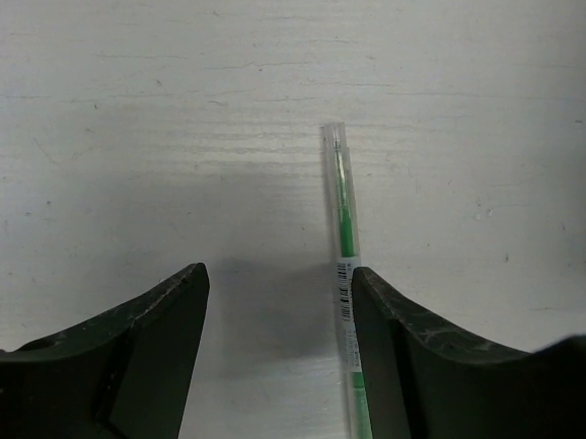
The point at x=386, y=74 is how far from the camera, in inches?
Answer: 6.4
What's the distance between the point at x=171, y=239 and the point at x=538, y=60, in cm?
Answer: 17.2
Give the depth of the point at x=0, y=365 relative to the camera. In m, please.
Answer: 0.045
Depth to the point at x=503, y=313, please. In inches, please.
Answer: 7.0
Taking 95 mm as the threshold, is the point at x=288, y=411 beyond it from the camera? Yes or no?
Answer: Yes.
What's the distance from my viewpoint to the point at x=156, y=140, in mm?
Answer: 153
